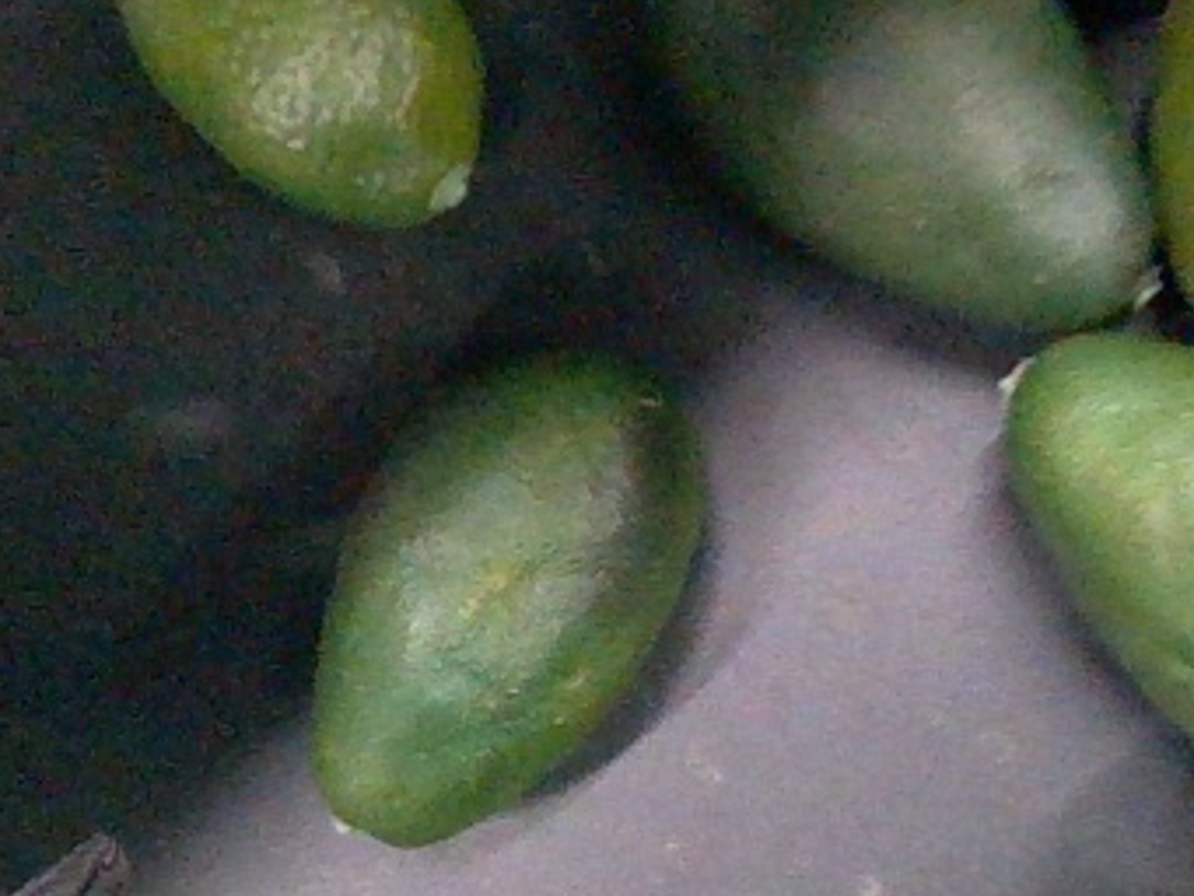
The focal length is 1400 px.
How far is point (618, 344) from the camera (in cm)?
27.4
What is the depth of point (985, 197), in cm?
22.1
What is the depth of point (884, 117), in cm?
22.3
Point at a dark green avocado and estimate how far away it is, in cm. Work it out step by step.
Pixel: (505, 589)
Opposite edges: (361, 833), (627, 368)
Size in the image = √((627 − 361)² + (833 − 368)²) = 536 px
Physical size ≈ 9.2 cm
Depth = focal length × physical size / size in the image = 1400 × 9.2 / 536 = 24.0 cm
